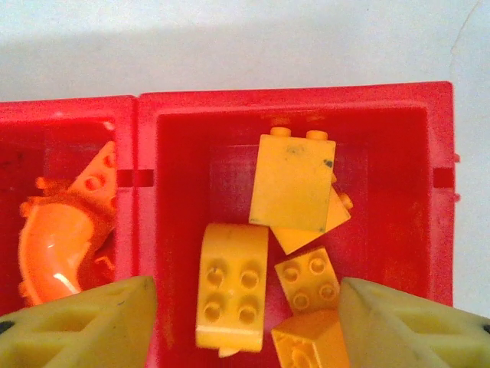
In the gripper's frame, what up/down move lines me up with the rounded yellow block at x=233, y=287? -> Down: 3.1 centimetres.
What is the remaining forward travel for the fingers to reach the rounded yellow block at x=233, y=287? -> 3.2 centimetres.
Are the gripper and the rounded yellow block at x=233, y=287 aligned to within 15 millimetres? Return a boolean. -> False
